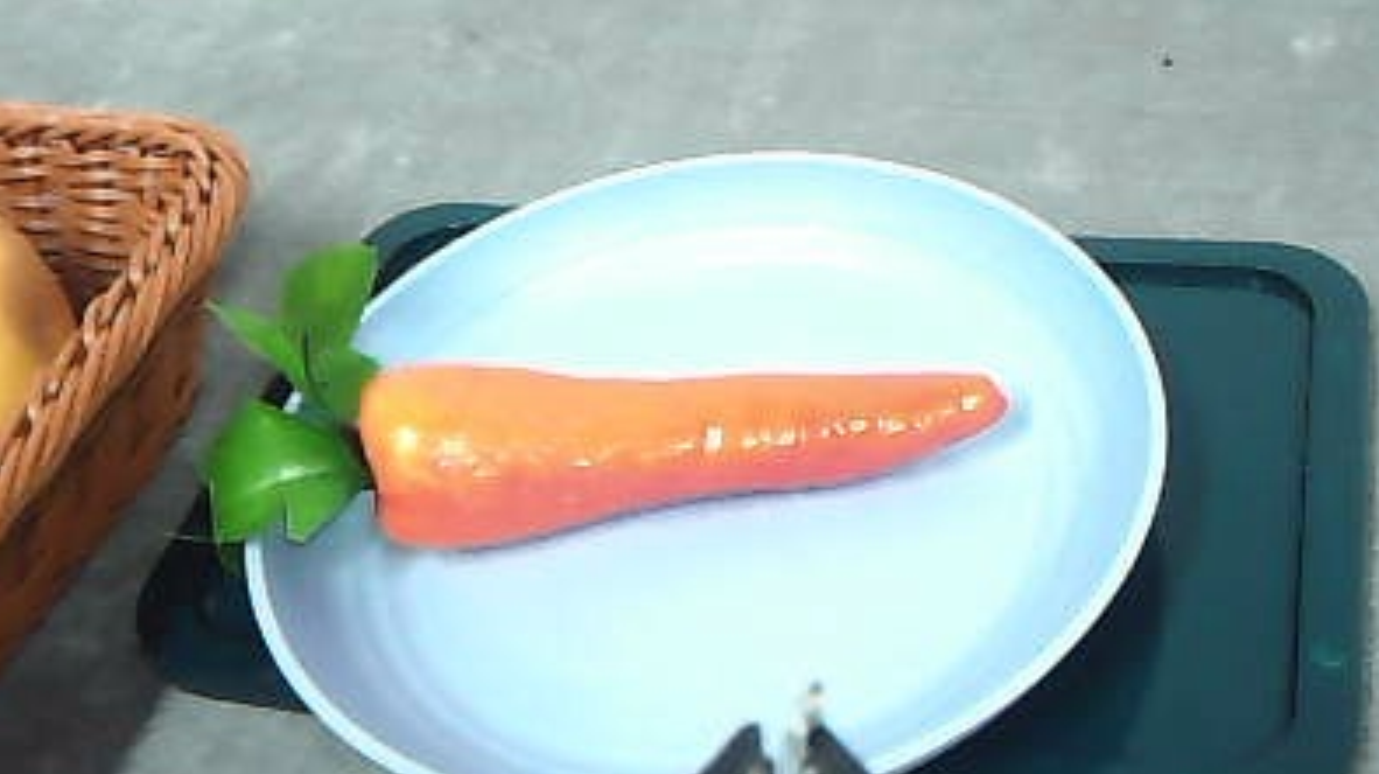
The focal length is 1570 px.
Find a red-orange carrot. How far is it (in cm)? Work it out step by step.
Position in the image: (484, 457)
Edges: (365, 455), (932, 455)
Size in the image = 932 - 365 = 567 px
Physical size ≈ 12.1 cm
Depth = focal length × physical size / size in the image = 1570 × 12.1 / 567 = 33.5 cm
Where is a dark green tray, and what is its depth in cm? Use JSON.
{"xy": [1198, 719], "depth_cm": 30.8}
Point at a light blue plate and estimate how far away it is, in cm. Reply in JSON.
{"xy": [554, 677], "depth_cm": 33.1}
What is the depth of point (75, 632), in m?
0.372
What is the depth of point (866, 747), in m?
0.297
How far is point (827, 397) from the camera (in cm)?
34.1
